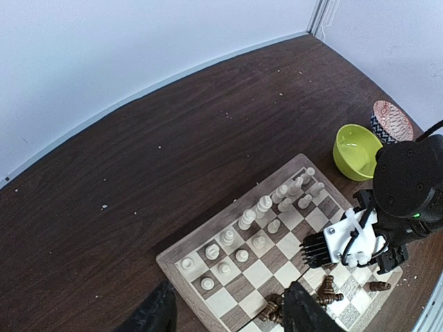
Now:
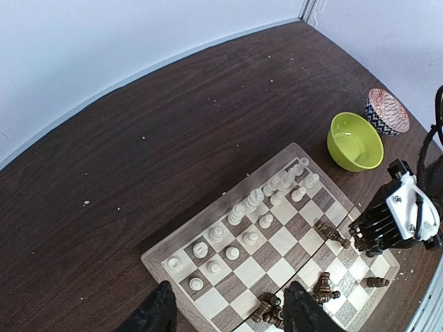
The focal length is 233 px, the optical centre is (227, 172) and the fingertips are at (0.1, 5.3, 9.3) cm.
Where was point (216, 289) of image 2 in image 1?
[226, 289]
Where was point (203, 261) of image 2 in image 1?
[215, 263]
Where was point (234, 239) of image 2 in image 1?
[244, 243]
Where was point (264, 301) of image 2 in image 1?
[270, 301]
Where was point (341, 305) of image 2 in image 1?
[344, 307]
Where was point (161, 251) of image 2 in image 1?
[175, 252]
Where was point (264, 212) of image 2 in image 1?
[272, 218]
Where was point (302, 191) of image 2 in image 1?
[308, 199]
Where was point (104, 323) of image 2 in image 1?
[116, 320]
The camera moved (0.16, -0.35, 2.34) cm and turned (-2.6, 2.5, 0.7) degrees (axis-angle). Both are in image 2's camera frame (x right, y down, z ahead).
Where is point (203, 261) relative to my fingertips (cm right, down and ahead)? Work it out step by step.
Same point in image 1: (215, 263)
Lens distortion: small
Without the rotation = (215, 263) rotated by (2.6, -2.5, -0.7) degrees = (206, 251)
Shift in y = 251 - 261 = -10 px
Pixels from centre = 251 - 172 = 79 px
Depth = (focal length · move down - pixels from centre · move ahead) / shift = (233 · (-0.35) - 79 · 2.34) / (-10) = (-81.55 - 184.86) / (-10) = -266.41 / (-10) = 26.6 cm
Right of the camera ≈ -2.9 cm
Down from the camera ≈ 10.7 cm
Offset = (right, down, depth) - fingertips = (-2.9, 10.7, 26.6) - (0.1, 5.3, 9.3) = (-3.0, 5.4, 17.3) cm
Would closing now pinch that exact spot? no
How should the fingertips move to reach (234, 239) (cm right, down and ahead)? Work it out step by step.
Same point in image 1: (244, 243)
Lens distortion: small
Without the rotation = (244, 243) rotated by (2.6, -2.5, -0.7) degrees = (234, 231)
Shift in y = 231 - 239 = -8 px, too small to triangulate
Depth ≈ 29.0 cm
Right of the camera ≈ 0.8 cm
Down from the camera ≈ 8.6 cm
Offset = (right, down, depth) - fingertips = (0.8, 8.6, 29.0) - (0.1, 5.3, 9.3) = (0.7, 3.3, 19.7) cm
Would closing now pinch that exact spot? no
